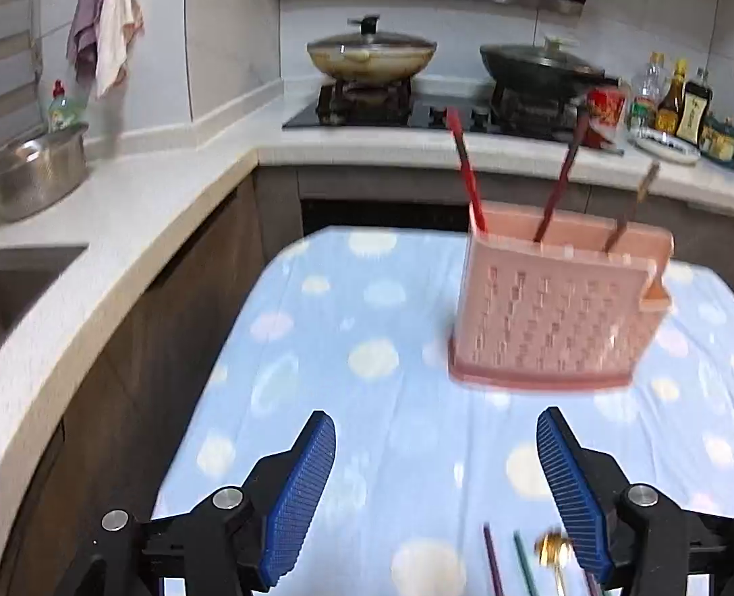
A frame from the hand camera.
Could you check if the light blue spotted cloth at (x=379, y=354) is closer to the camera than 96 centimetres? (Y/N) Answer: Y
What is the depth value of the pink perforated utensil holder at (x=551, y=311) (cm)? No need to be exact. Answer: Roughly 30 centimetres.
what is distance of the surface at (x=412, y=487) to the camera
[cm] No need to be exact. Answer: The depth is 28 centimetres.
Please determine how far apart the light blue spotted cloth at (x=379, y=354) and the pink perforated utensil holder at (x=551, y=311) are. [cm] No need to be exact. Answer: approx 17 centimetres
Which sits further from the lens, the surface at (x=680, y=239) or the surface at (x=106, y=330)? Answer: That's the surface at (x=680, y=239).
Camera distance of the surface at (x=314, y=369) (cm)? No need to be exact. Answer: Estimated at 38 centimetres.
How far back from the lens is the surface at (x=693, y=114) (cm)? No need to be exact. Answer: Looks like 81 centimetres.
